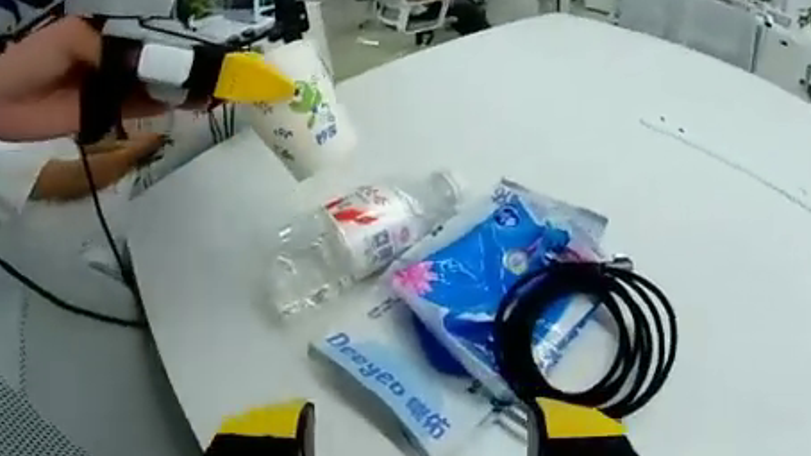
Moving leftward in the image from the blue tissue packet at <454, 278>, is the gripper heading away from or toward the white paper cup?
Toward
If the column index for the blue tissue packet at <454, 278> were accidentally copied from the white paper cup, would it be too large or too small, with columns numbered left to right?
Too small
